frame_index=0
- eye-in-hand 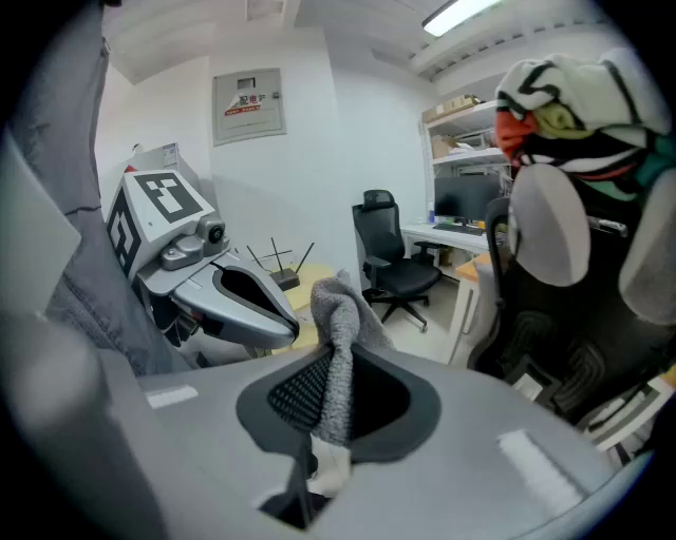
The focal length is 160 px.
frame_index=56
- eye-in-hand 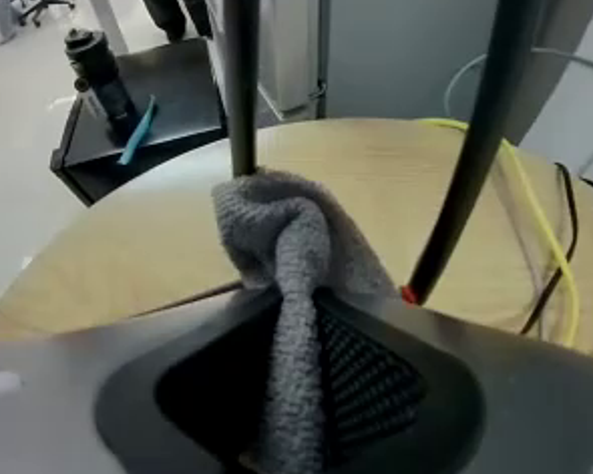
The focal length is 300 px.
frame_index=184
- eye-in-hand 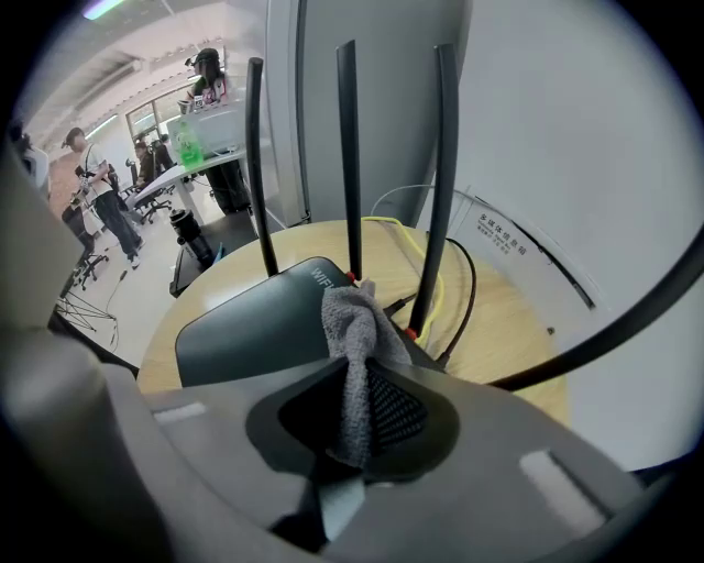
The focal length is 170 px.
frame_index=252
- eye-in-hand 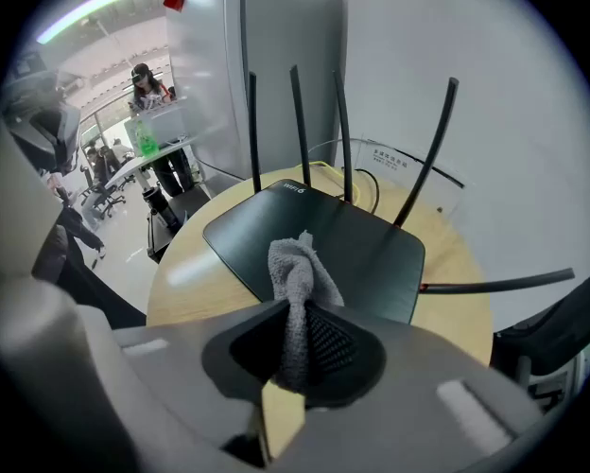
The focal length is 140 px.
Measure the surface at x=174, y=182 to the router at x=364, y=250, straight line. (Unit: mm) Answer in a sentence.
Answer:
Going straight from the surface at x=174, y=182 to the router at x=364, y=250 covers 2059 mm.
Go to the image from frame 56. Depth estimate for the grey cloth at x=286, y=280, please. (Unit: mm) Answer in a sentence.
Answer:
The estimated depth of the grey cloth at x=286, y=280 from the camera is 109 mm.
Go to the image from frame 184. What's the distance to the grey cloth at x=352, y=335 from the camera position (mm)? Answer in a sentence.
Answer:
Seen from the camera, the grey cloth at x=352, y=335 lies at a depth of 104 mm.
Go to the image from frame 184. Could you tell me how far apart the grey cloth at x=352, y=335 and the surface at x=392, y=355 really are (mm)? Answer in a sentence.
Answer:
The direct distance between the grey cloth at x=352, y=335 and the surface at x=392, y=355 works out to 33 mm.
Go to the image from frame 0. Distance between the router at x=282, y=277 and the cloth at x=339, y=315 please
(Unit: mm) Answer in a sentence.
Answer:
In the real scene, the router at x=282, y=277 and the cloth at x=339, y=315 are separated by 672 mm, point to point.
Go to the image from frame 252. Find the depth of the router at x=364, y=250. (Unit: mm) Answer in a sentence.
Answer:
The z-distance from the camera to the router at x=364, y=250 is 140 mm.
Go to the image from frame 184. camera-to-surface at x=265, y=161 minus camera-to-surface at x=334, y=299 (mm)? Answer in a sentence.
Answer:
The extra depth of the surface at x=265, y=161 over the surface at x=334, y=299 is 132 mm.
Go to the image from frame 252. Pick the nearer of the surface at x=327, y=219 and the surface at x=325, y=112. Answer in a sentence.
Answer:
Between the surface at x=327, y=219 and the surface at x=325, y=112, the one that comes first in depth is the surface at x=327, y=219.
